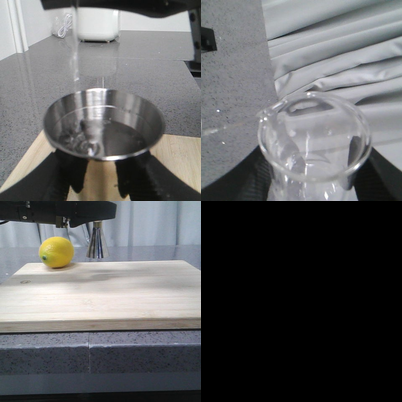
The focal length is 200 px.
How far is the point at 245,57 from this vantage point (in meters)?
0.494

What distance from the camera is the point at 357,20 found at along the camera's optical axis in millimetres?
518

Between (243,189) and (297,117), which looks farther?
(297,117)

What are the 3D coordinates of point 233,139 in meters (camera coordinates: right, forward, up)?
(-0.131, 0.408, -0.076)

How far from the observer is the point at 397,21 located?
1.559ft

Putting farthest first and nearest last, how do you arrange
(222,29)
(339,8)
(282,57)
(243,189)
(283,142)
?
1. (282,57)
2. (339,8)
3. (222,29)
4. (283,142)
5. (243,189)

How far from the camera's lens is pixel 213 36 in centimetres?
17.9

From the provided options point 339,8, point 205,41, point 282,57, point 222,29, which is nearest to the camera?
point 205,41

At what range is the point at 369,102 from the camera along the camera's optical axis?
510mm

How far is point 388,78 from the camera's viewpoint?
47.6cm

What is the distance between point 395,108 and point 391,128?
0.063 meters

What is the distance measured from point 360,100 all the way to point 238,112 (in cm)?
28.9

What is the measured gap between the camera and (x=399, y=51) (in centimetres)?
47.1

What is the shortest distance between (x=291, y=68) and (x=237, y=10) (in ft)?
0.647

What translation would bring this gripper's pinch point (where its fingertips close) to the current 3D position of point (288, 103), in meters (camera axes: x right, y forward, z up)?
(-0.017, 0.022, 0.027)

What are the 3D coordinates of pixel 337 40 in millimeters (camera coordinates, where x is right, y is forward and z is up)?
(93, 520, 155)

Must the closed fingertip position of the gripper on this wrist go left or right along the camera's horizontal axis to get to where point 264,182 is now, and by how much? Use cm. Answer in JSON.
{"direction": "left", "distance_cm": 2.5}

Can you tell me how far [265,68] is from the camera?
571 mm

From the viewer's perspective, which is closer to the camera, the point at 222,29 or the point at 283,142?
the point at 283,142

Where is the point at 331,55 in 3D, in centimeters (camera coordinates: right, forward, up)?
(8.2, 54.7, 12.3)

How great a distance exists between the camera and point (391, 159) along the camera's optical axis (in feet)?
1.733

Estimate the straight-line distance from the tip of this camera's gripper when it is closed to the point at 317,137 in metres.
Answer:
0.008

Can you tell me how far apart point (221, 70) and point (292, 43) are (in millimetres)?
235

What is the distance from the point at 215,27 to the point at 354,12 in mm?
352

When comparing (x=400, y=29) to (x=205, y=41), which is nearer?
(x=205, y=41)

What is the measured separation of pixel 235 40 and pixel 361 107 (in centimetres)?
33.9

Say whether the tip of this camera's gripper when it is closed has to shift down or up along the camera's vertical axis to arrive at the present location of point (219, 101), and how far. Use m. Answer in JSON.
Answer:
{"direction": "up", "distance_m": 0.028}
